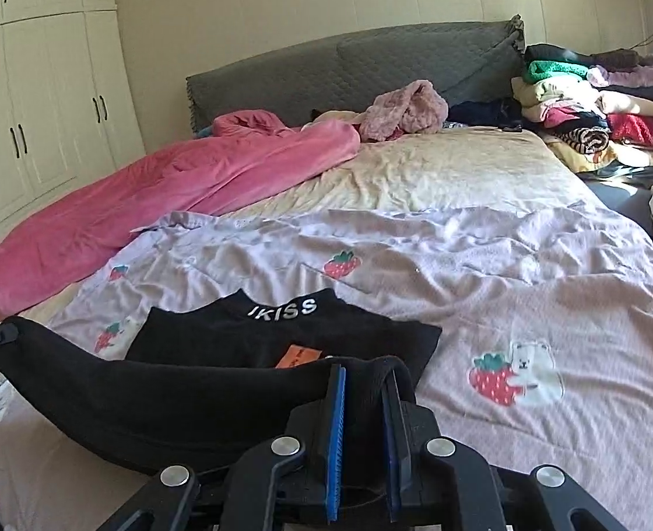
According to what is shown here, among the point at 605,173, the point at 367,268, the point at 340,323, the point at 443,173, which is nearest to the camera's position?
the point at 340,323

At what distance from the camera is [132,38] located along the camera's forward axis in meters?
2.246

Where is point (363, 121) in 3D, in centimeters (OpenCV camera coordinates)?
(16.5, -69.3, 161.3)

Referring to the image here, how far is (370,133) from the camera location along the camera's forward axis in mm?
1534

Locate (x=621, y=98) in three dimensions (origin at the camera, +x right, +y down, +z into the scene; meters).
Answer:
(1.232, -0.759, 1.018)

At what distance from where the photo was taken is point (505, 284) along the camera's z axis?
1.302 ft

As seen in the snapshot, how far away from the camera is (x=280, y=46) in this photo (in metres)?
2.081

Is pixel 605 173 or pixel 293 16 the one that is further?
pixel 293 16

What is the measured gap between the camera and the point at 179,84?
2.363 m

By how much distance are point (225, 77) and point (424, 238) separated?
213.9cm

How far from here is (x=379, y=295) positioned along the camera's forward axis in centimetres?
45.6

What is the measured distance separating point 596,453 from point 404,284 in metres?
0.308

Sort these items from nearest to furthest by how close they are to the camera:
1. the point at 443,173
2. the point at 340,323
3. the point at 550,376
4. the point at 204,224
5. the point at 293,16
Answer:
the point at 550,376, the point at 340,323, the point at 204,224, the point at 443,173, the point at 293,16

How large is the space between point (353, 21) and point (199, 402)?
2.379 m

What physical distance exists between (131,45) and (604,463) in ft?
11.434

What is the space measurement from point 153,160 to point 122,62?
6.549ft

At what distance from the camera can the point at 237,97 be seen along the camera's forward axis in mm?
2111

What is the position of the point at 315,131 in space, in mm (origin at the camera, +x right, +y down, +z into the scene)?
(-48, -483, 1231)

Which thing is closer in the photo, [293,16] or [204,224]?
[204,224]

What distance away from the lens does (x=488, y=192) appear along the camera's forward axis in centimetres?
75.6

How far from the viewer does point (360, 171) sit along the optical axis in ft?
3.643

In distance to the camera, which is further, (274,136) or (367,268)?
(274,136)

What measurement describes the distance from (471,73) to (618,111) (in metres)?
0.839
